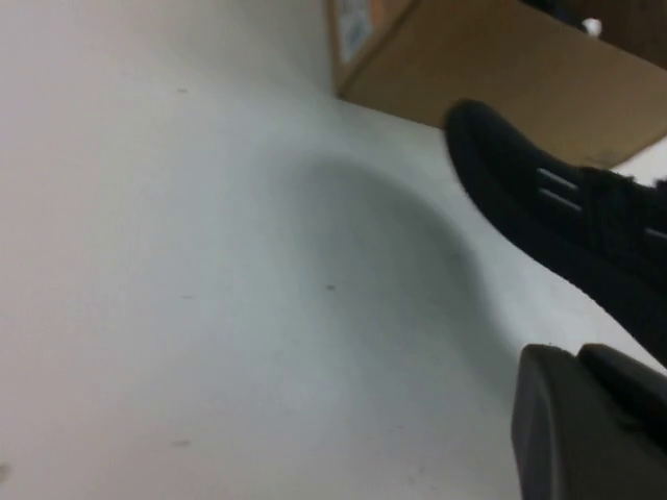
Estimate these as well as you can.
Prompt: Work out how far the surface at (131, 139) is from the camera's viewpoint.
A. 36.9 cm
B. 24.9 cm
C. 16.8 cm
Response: A

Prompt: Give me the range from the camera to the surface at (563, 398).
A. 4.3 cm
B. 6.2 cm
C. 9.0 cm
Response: C

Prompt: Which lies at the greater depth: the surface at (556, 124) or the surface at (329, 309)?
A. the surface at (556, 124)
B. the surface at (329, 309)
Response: A

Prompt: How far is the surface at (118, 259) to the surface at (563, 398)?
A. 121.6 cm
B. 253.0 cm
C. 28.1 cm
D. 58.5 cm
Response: C

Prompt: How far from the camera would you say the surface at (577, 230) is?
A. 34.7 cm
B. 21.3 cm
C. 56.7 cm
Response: A

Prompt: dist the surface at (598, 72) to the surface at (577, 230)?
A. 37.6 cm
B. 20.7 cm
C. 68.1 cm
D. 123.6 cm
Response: B

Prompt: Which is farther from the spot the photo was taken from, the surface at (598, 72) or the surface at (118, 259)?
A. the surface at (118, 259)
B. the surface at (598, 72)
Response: B

